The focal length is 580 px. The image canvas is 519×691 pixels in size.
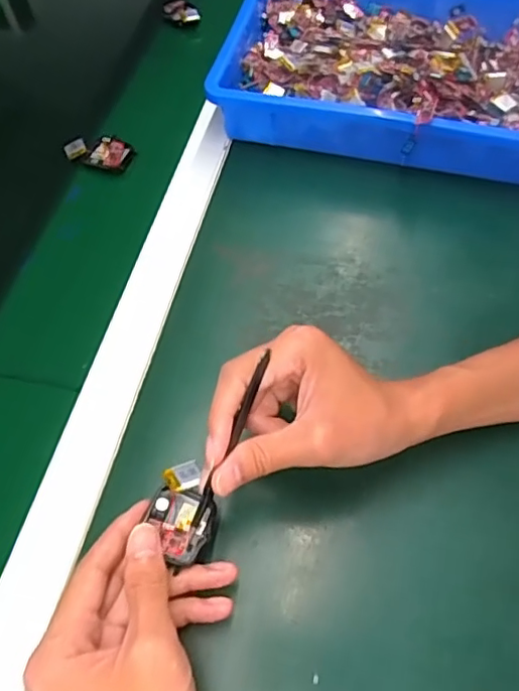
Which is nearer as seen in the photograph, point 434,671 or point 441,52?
point 434,671

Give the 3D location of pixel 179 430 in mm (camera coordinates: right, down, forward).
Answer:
(-58, 61, 441)

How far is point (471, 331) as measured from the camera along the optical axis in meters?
0.45

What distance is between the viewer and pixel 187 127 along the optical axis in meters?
0.60

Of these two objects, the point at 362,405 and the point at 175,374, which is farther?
the point at 175,374

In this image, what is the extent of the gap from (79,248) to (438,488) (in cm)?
37.0

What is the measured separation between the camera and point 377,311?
1.512ft

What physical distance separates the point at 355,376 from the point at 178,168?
14.86 inches

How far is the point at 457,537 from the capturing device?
1.244 ft

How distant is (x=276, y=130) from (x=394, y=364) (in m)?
0.25

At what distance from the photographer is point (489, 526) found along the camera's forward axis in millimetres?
381

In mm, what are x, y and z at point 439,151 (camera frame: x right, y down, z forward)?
(162, -174, 499)

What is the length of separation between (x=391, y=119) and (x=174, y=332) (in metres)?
0.26

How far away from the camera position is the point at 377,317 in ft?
1.50

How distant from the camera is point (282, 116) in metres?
0.51

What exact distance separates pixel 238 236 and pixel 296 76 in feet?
0.55

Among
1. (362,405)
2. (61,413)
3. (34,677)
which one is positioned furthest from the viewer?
(61,413)

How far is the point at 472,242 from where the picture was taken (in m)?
0.50

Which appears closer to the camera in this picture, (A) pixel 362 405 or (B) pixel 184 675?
(B) pixel 184 675

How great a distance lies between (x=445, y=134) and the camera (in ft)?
1.58

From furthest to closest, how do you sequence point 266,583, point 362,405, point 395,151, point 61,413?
1. point 395,151
2. point 61,413
3. point 266,583
4. point 362,405

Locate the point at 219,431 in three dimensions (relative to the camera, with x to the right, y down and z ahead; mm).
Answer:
(-21, 45, 318)

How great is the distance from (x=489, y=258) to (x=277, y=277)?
18.5cm
